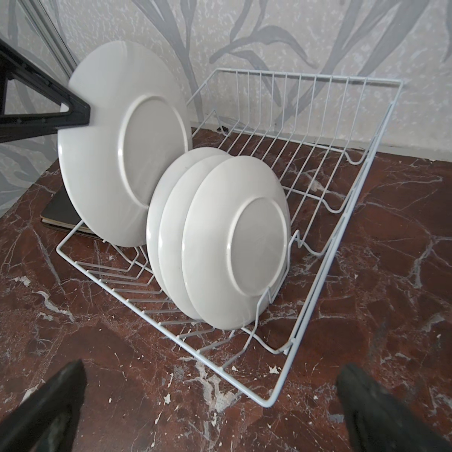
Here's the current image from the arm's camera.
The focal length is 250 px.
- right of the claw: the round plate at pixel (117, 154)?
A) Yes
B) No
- B
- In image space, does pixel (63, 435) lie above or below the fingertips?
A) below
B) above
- A
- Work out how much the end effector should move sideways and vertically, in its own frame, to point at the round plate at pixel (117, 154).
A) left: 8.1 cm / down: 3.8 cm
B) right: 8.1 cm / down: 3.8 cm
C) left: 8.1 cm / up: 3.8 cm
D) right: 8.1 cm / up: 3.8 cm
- C
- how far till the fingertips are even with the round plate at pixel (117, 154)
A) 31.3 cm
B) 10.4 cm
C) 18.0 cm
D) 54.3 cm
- C
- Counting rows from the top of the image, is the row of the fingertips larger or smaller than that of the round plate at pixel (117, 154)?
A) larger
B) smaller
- A
